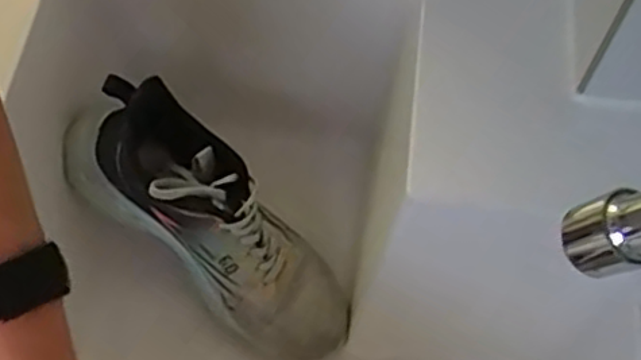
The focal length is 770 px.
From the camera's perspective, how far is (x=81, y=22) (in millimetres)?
602

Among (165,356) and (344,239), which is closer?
(165,356)

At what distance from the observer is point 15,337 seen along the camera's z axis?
0.306 meters

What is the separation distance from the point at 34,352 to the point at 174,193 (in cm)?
28.0

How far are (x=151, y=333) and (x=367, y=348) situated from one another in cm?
19.9

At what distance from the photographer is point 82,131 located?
0.618m

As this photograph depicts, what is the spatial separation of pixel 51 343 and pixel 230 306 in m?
0.316

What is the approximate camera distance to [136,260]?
0.694 meters

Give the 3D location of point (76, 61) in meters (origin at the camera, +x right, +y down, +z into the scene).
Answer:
(-0.194, -0.094, 0.614)

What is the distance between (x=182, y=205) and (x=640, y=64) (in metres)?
0.392

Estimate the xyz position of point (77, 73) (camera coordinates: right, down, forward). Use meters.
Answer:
(-0.194, -0.085, 0.616)

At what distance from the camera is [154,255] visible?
2.269ft

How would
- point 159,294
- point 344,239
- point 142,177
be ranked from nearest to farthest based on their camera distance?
point 142,177 → point 159,294 → point 344,239

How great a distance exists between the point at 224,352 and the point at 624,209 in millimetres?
530

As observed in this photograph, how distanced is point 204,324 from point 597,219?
52.0 cm

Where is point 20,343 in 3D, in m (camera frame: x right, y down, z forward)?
(-0.119, 0.065, 0.307)

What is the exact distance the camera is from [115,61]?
0.598 metres

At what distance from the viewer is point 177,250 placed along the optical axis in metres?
0.623

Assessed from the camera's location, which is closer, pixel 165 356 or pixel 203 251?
pixel 203 251

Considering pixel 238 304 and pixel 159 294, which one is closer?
pixel 238 304

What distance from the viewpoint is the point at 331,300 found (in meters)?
0.674

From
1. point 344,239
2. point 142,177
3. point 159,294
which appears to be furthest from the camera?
point 344,239

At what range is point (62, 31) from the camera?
61.2cm
